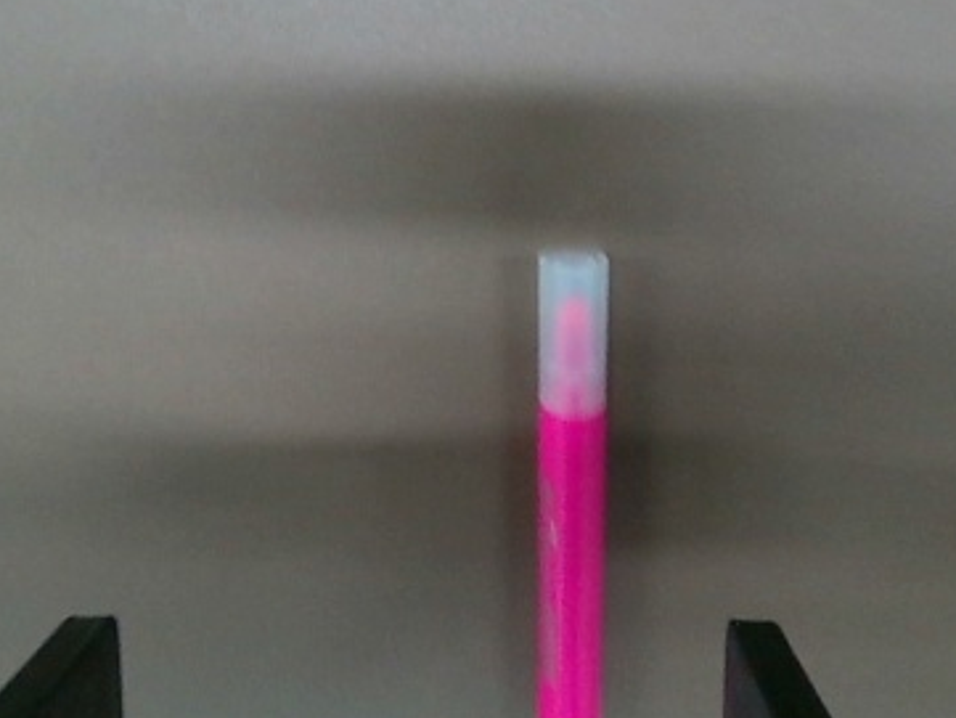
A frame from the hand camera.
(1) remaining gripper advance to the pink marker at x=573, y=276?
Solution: Roughly 0.070 m ahead of the tips.
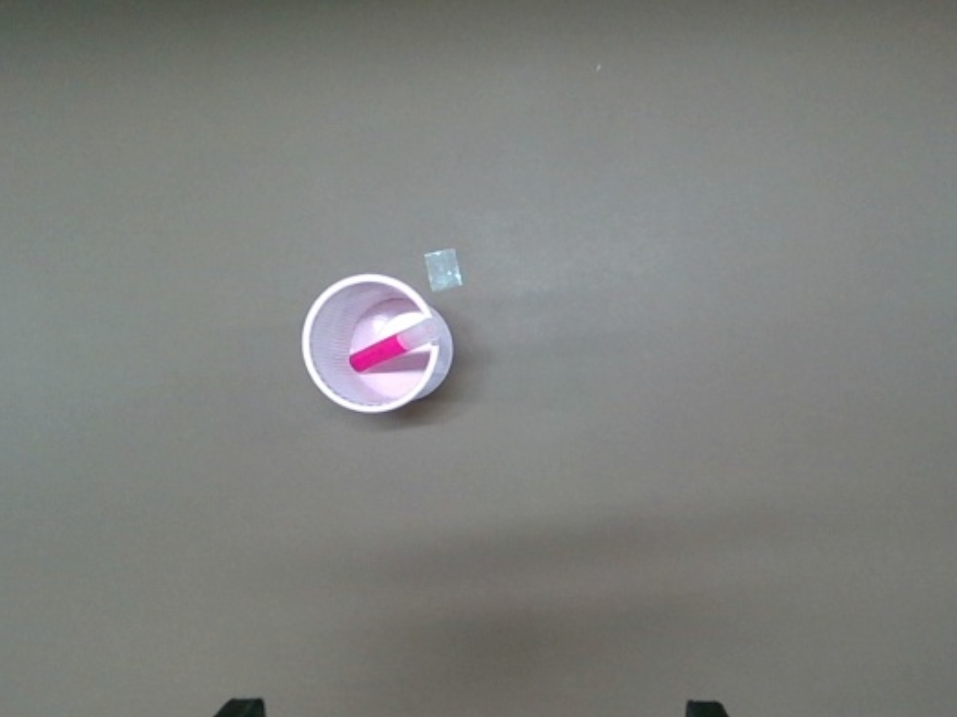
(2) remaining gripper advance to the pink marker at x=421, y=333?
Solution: Roughly 0.297 m ahead of the tips.
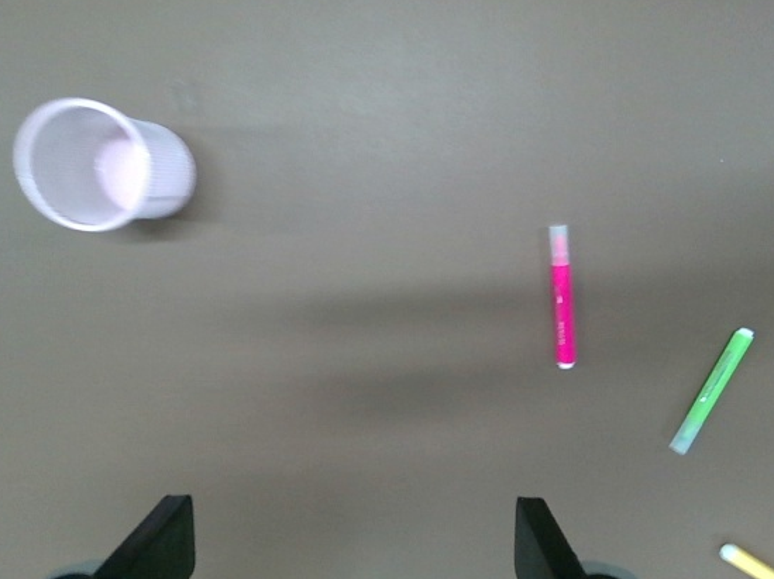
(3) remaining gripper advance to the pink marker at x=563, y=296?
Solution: Roughly 0.330 m ahead of the tips.
